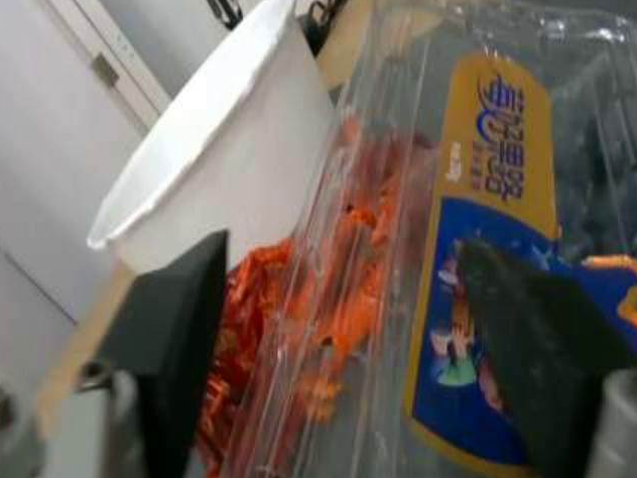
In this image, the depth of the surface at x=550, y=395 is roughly 8.8 centimeters.
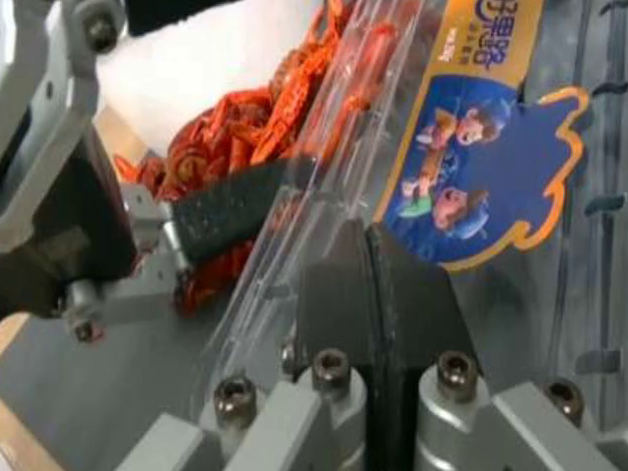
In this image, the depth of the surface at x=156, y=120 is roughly 36.0 centimeters.
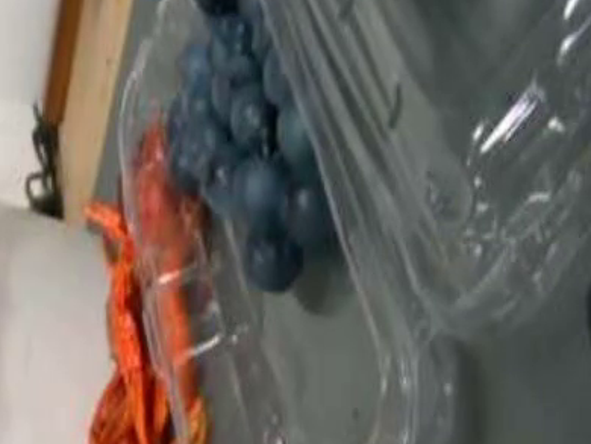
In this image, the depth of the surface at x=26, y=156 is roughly 84.9 centimeters.
